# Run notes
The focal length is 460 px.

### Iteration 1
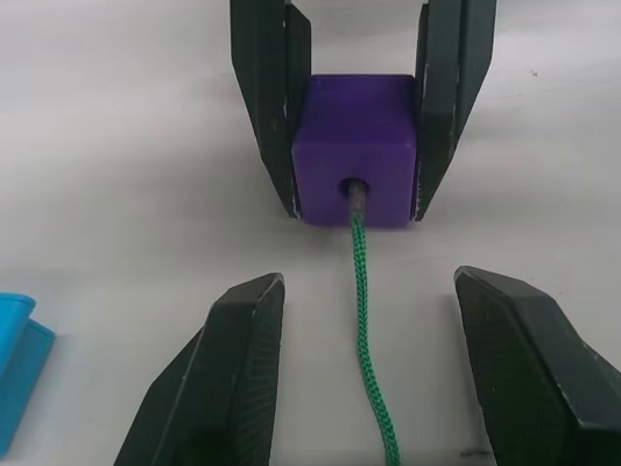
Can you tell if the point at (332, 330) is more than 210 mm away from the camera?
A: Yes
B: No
B
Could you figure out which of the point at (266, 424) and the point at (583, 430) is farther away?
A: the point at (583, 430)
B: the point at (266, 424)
B
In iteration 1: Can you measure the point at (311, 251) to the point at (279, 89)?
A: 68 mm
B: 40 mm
B

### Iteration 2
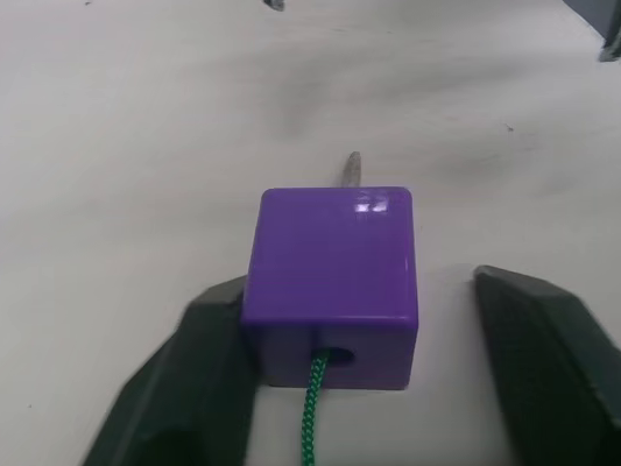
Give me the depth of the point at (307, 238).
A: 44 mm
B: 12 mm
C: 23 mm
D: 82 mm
D
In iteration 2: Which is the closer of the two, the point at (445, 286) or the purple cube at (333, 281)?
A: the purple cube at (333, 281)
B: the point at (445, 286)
A
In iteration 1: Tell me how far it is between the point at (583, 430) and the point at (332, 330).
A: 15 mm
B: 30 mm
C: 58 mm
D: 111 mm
C

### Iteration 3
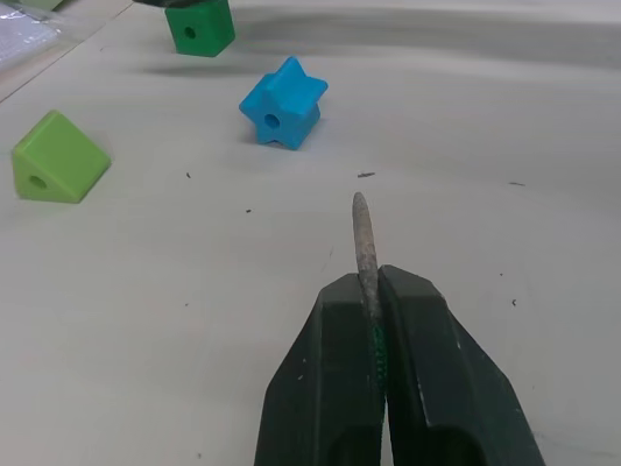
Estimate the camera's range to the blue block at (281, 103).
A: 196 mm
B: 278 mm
A
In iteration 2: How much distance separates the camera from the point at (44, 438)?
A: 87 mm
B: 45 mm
A
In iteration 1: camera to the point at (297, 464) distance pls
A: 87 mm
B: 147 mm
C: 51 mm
A
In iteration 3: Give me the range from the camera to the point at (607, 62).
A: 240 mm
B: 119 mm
A
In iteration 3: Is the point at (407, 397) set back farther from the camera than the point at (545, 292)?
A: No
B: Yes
A
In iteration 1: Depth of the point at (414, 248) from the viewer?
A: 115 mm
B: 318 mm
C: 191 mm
A
